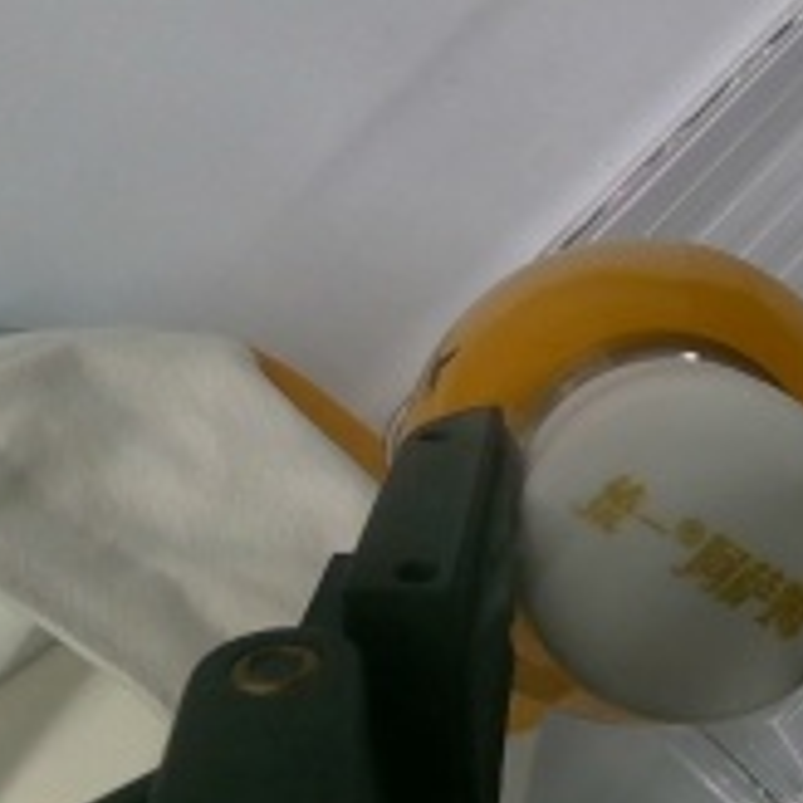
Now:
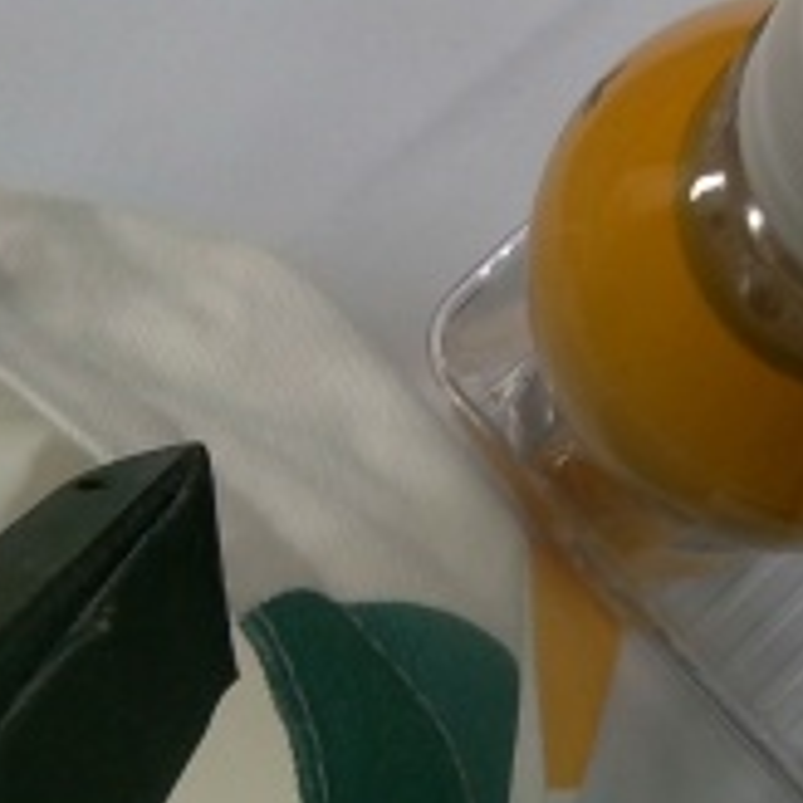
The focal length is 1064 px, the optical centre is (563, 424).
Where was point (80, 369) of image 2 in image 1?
[95, 562]
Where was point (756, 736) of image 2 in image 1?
hidden
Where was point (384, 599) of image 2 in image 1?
hidden
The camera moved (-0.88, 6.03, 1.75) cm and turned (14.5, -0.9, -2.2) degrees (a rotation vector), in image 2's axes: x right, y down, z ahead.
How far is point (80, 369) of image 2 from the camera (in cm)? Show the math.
In image 1: (95, 562)
Lens distortion: small
With the camera's turn undone = (95, 562) rotated by (-14.5, 0.9, 2.2) degrees = (74, 830)
Parallax in y = 830 - 369 = 461 px
Pixels from centre = 830 - 424 = 406 px
Depth = (focal length × move down - pixels from centre × move ahead) / parallax = (1064 × 6.03 - 406 × 1.75) / 461 = (6415.92 - 710.5) / 461 = 5705.42 / 461 = 12.4 cm
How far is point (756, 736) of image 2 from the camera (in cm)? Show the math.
In image 1: hidden, so can't triangulate
Depth by eye ≈ 22.2 cm
